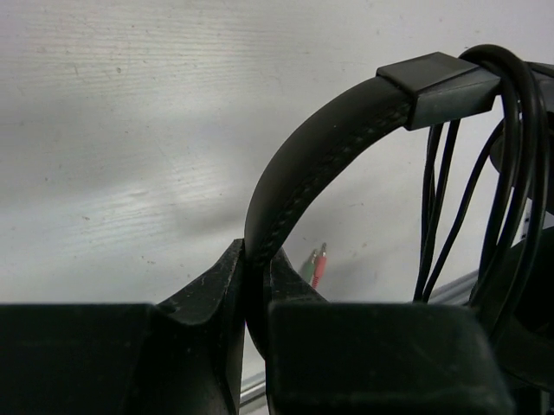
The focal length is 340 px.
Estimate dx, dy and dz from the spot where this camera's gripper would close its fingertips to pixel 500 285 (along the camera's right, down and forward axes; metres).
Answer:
(0.116, 0.019, 0.012)

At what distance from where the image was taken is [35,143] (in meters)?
0.20

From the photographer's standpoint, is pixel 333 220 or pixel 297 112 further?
pixel 333 220

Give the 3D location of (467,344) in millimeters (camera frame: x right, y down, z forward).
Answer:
(18, 12, 31)

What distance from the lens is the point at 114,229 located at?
24.1 centimetres

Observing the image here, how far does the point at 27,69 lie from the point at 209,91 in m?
0.11

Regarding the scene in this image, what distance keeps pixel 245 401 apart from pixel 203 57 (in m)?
0.33

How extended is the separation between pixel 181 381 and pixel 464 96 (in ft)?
0.31

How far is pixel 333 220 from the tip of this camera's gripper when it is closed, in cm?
20.0

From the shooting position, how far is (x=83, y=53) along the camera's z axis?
204 mm

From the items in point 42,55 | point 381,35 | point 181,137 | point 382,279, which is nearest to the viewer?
point 42,55

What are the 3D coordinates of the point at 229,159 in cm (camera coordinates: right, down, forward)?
(-3.2, -4.0, 26.8)

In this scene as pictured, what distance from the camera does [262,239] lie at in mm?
105

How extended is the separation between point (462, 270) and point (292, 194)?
0.47 metres

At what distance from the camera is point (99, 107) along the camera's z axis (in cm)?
21.6

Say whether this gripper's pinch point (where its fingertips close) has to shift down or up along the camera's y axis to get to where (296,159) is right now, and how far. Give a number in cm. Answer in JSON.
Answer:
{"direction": "up", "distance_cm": 3.2}

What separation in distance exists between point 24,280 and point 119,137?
0.371 feet

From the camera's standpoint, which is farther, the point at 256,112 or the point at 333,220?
the point at 333,220

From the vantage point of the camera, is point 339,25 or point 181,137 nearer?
point 181,137

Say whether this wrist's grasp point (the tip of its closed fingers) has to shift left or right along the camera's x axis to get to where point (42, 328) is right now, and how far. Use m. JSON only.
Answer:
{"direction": "left", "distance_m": 0.016}

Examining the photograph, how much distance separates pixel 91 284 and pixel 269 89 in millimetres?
199

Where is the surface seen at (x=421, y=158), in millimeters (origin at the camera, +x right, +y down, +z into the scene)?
(167, -58, 374)

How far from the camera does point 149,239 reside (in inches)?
10.03

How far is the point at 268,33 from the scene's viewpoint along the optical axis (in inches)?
10.04

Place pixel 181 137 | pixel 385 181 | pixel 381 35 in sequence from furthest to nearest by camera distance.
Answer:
pixel 385 181, pixel 381 35, pixel 181 137

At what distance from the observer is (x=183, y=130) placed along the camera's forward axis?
9.64 inches

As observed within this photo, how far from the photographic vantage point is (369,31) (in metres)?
0.30
